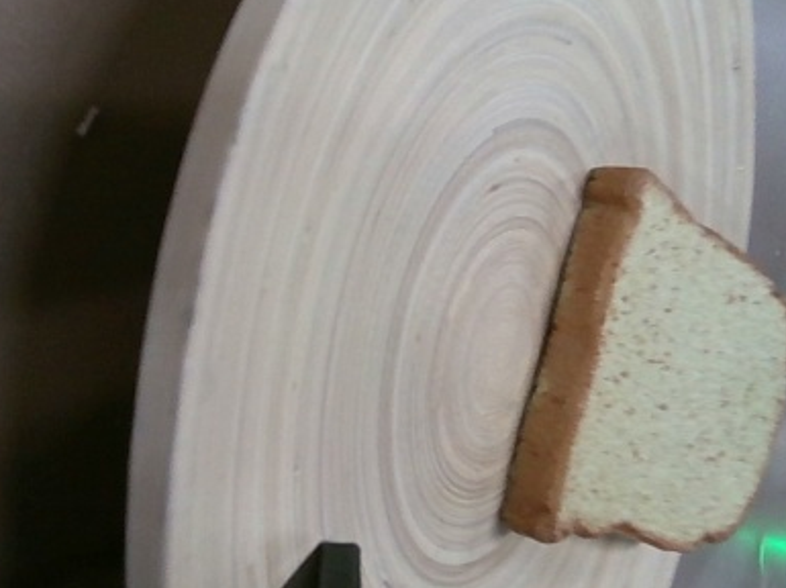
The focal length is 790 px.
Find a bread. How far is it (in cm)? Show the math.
Location: (658, 399)
Endpoints: (621, 534), (702, 228)
Apparent span = sqrt((702 - 621)^2 + (534 - 228)^2) = 317 px
Real span: about 10.4 cm
Depth = focal length * real span / apparent span = 790 * 10.4 / 317 = 25.9 cm
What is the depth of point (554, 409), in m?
0.236
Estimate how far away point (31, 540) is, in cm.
12.4
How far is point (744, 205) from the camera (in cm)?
30.8
